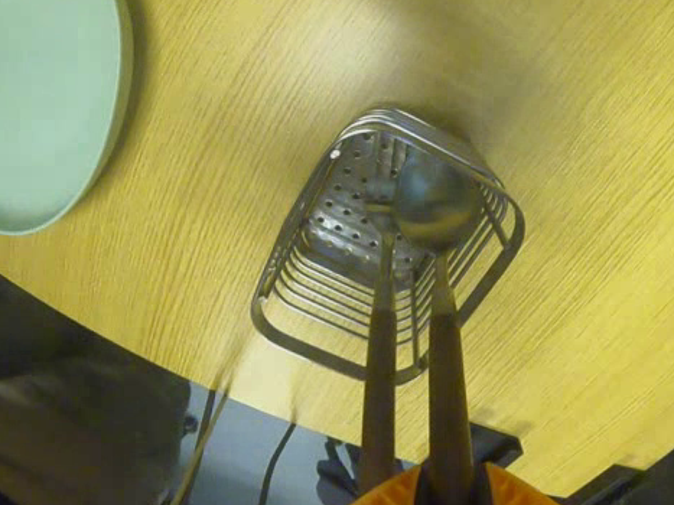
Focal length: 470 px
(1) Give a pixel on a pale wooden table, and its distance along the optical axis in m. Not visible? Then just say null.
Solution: (534, 12), 0.196 metres
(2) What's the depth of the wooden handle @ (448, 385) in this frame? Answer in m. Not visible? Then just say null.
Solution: 0.145 metres
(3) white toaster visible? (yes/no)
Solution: No
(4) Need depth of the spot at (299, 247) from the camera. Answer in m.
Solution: 0.279 metres
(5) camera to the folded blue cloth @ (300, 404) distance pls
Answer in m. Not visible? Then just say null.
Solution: null
